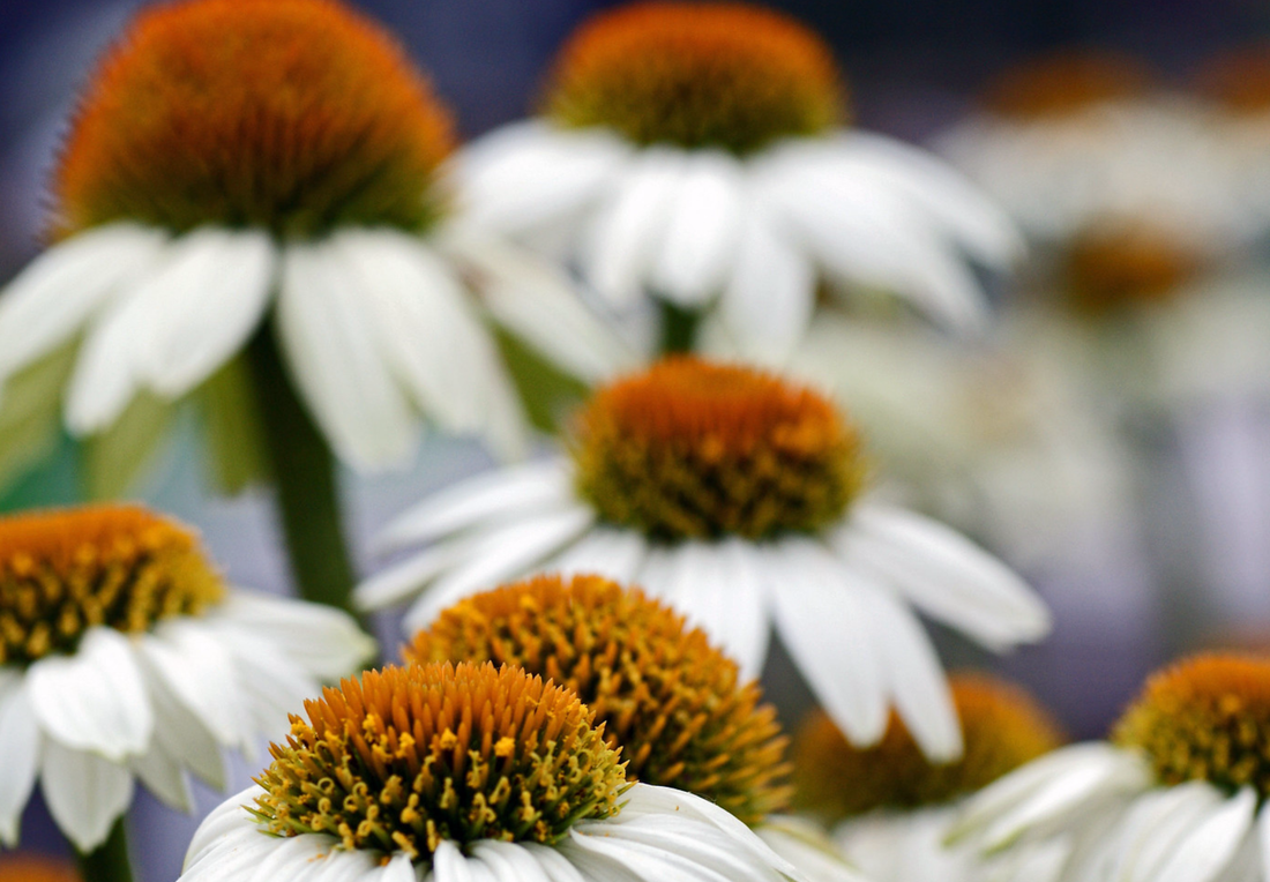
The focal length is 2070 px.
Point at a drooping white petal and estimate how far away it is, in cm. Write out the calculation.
Location: (871, 237)
Edges: (769, 165), (985, 315)
Size in pixels = √((985 − 769)² + (315 − 165)²) = 263 px
True size ≈ 3.1 cm
Depth = focal length × true size ÷ size in pixels = 2070 × 3.1 ÷ 263 = 24.4 cm
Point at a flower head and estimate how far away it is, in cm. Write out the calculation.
Location: (630, 681)
Edges: (475, 596), (785, 770)
Size in pixels = √((785 − 475)² + (770 − 596)²) = 355 px
True size ≈ 3.0 cm
Depth = focal length × true size ÷ size in pixels = 2070 × 3.0 ÷ 355 = 17.5 cm
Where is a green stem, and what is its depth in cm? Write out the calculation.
Location: (301, 480)
Edges: (261, 328), (340, 607)
Size in pixels = √((340 − 261)² + (607 − 328)²) = 290 px
True size ≈ 3.2 cm
Depth = focal length × true size ÷ size in pixels = 2070 × 3.2 ÷ 290 = 22.8 cm
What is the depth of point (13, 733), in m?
0.176
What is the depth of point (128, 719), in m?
0.175
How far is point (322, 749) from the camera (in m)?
0.156
